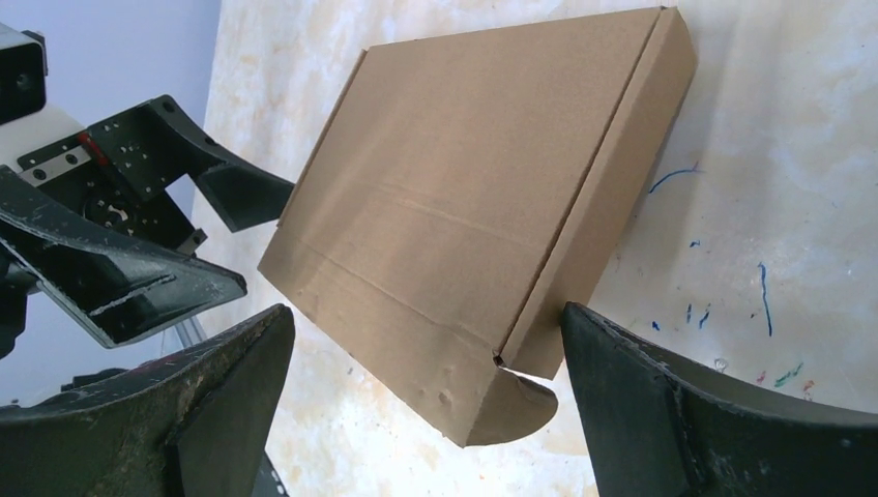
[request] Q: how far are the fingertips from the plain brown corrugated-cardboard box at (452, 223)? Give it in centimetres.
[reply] Roughly 4.1 cm.
